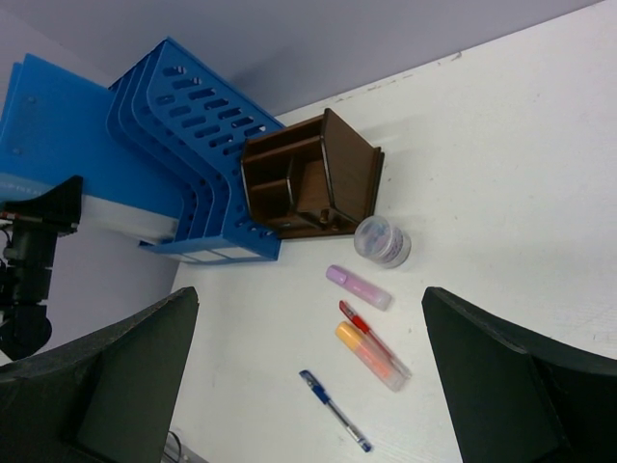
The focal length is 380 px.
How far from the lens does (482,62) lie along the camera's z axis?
542mm

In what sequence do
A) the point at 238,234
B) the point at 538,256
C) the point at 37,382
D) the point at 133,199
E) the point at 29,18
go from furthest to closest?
the point at 29,18, the point at 133,199, the point at 238,234, the point at 538,256, the point at 37,382

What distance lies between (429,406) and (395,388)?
0.044 meters

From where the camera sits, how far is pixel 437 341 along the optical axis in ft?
0.437

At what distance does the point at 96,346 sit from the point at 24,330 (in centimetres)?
55.8

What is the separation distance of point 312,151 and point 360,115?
0.180m

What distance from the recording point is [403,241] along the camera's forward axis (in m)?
0.501

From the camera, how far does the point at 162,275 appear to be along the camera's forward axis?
0.917m

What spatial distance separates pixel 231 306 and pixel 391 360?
0.365 m

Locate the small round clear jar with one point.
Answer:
(383, 240)

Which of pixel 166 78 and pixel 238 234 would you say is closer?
pixel 166 78

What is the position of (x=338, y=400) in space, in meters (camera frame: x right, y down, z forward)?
(0.034, 0.223, 0.506)

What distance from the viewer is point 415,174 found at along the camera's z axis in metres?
0.553

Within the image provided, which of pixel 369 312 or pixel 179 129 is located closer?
pixel 369 312

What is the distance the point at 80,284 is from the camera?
31.19 inches

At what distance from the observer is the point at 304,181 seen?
57.5 cm

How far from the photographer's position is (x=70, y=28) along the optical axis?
0.731m

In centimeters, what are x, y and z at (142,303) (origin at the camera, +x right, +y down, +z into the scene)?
(-40.0, 16.2, 88.2)
